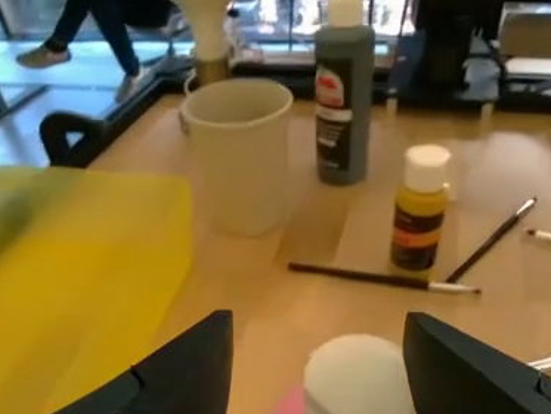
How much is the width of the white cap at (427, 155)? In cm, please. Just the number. 2.4
